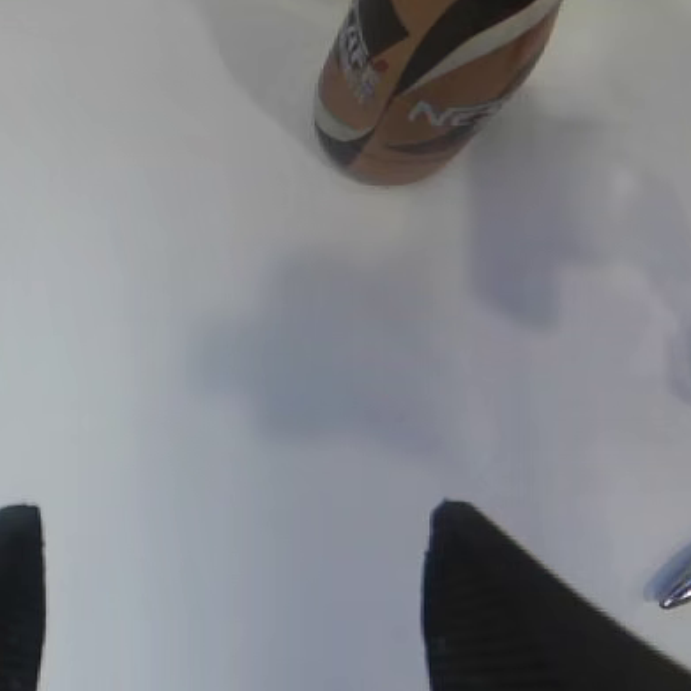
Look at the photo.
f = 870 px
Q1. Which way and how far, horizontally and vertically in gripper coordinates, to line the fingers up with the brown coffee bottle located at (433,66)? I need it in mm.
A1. 57 millimetres right and 56 millimetres up

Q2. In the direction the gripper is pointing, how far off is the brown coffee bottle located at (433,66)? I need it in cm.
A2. 15.6 centimetres

